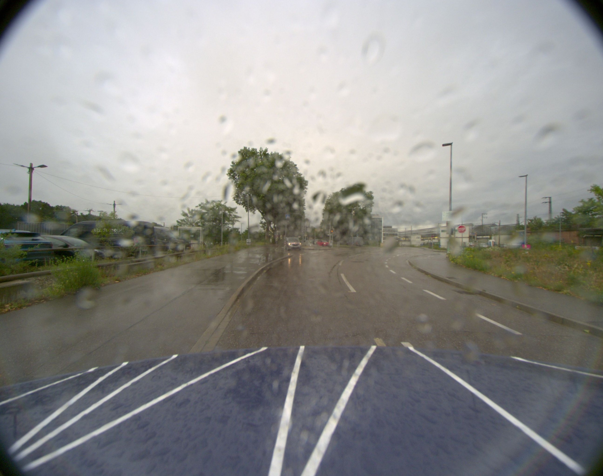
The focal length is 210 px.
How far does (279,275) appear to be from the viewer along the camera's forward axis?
9.37 m

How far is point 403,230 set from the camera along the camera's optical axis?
67.2 m

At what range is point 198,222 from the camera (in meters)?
25.6

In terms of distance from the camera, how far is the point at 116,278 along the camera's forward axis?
6.74 m

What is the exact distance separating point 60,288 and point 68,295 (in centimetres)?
24

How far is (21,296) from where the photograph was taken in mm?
4458

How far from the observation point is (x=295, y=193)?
4827 centimetres

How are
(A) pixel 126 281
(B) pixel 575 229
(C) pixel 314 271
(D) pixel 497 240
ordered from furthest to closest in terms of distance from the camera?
1. (D) pixel 497 240
2. (B) pixel 575 229
3. (C) pixel 314 271
4. (A) pixel 126 281

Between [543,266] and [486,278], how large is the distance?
94.0 inches

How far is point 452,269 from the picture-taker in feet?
38.9

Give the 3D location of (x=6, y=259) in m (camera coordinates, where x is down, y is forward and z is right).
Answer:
(0.55, 5.89, -8.24)

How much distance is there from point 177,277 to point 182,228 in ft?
51.2

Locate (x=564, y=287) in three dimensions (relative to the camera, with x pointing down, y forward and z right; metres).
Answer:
(1.38, 6.27, 7.75)

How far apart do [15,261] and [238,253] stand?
13680mm

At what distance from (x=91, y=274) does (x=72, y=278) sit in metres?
0.35

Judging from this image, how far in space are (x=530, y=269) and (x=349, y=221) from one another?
64.4 metres

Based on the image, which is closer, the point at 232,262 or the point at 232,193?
the point at 232,262

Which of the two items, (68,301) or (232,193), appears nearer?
(68,301)

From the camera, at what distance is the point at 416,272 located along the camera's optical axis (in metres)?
10.4

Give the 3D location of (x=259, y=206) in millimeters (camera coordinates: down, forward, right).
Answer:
(-9159, 56894, -11540)

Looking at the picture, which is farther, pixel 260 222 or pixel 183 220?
pixel 260 222

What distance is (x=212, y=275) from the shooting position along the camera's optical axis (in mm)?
8599

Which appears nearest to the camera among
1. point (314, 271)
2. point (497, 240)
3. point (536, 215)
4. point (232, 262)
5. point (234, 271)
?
point (234, 271)
